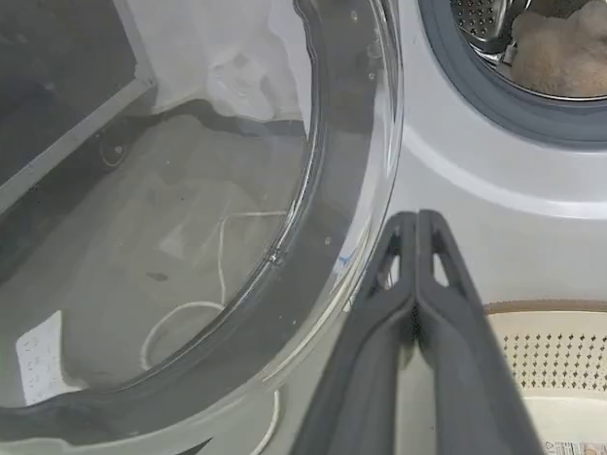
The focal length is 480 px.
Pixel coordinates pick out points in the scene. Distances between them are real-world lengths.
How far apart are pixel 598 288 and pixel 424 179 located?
0.869 feet

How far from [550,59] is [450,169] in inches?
9.98

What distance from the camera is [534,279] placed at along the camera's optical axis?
0.554m

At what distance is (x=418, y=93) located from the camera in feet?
1.530

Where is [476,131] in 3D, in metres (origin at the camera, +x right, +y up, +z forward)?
(0.179, 0.100, 0.472)

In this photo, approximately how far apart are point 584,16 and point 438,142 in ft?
0.818

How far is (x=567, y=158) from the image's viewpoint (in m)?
0.452

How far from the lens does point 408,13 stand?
1.366 ft

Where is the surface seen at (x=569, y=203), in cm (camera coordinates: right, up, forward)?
(29.3, 2.4, 48.0)

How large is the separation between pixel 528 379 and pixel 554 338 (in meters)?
0.077

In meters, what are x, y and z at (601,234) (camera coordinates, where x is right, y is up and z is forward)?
(0.331, -0.011, 0.477)

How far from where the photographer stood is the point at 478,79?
0.433 metres

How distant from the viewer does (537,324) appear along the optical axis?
51.5 cm

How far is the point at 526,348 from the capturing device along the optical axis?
21.23 inches

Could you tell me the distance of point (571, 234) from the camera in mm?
491

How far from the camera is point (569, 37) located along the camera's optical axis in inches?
21.48
